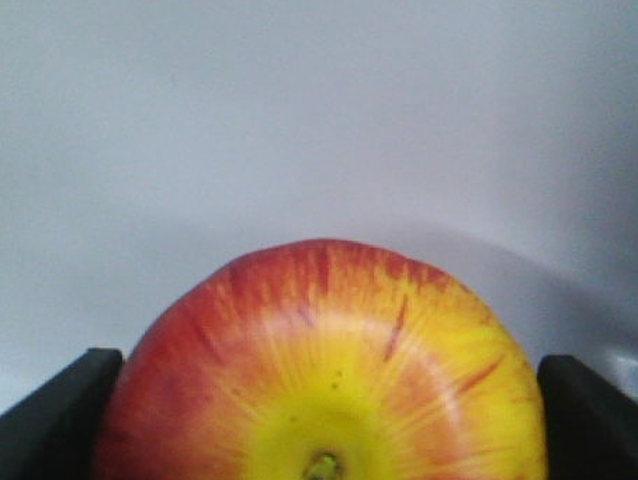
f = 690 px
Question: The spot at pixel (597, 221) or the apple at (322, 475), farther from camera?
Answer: The spot at pixel (597, 221)

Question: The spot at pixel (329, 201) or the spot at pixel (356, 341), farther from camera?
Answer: The spot at pixel (329, 201)

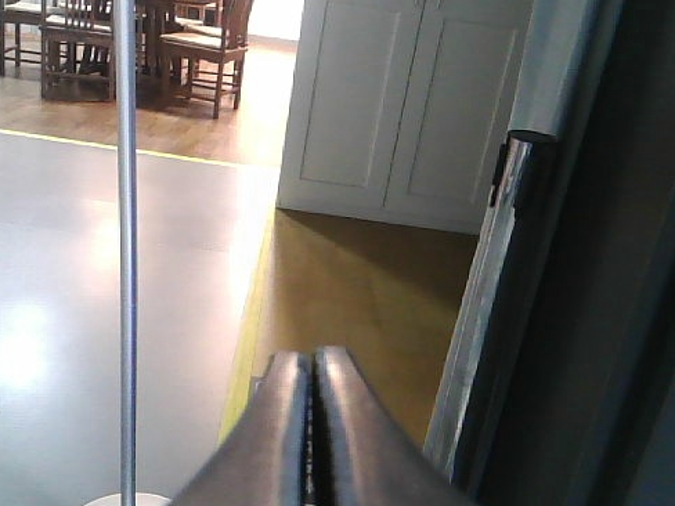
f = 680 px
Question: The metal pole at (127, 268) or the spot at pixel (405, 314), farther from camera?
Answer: The spot at pixel (405, 314)

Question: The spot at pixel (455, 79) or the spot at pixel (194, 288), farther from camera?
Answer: The spot at pixel (455, 79)

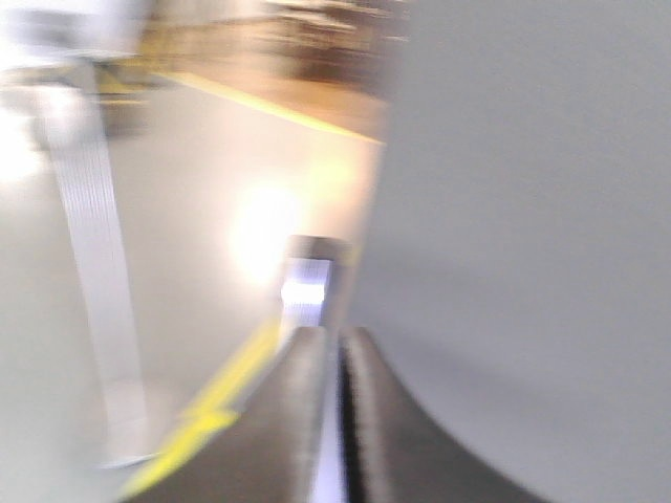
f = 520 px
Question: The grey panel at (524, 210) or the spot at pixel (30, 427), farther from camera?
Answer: The spot at pixel (30, 427)

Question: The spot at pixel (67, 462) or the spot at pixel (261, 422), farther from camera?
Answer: The spot at pixel (67, 462)

